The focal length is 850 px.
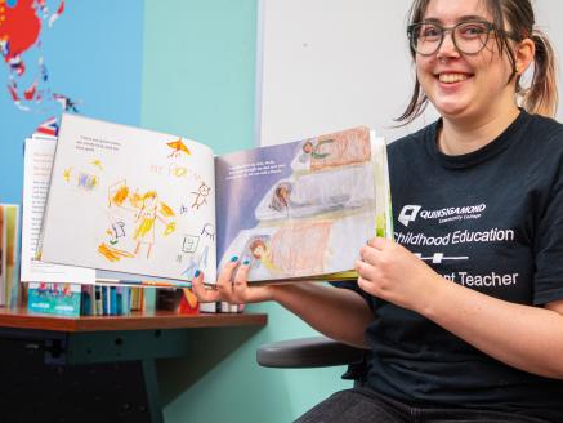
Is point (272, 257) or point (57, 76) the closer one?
point (272, 257)

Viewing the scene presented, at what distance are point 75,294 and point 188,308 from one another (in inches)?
11.5

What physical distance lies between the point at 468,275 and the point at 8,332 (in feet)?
3.82

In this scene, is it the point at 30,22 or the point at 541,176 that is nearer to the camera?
the point at 541,176

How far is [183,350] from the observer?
221 cm

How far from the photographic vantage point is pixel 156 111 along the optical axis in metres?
2.30

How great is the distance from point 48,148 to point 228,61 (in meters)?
0.96

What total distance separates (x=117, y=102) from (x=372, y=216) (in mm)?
1411

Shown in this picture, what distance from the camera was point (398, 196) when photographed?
51.6 inches

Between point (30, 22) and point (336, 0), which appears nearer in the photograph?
point (336, 0)

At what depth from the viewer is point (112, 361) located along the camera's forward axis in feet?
6.33

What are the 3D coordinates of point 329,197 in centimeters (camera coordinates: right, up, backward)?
(6, 2, -115)

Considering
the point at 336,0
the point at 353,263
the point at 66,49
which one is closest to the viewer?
the point at 353,263

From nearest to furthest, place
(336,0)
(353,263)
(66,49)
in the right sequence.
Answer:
(353,263), (336,0), (66,49)

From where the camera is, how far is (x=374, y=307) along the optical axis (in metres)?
1.39

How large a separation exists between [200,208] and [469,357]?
1.47 feet

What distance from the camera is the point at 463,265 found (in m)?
1.16

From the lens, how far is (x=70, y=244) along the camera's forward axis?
3.99ft

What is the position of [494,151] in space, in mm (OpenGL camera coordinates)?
(306, 86, -1210)

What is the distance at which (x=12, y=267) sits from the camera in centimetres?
216

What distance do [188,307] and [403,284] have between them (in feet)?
3.50

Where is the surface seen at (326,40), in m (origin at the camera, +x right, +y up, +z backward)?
(0.11, 0.41, -2.04)

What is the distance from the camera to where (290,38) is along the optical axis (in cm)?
209
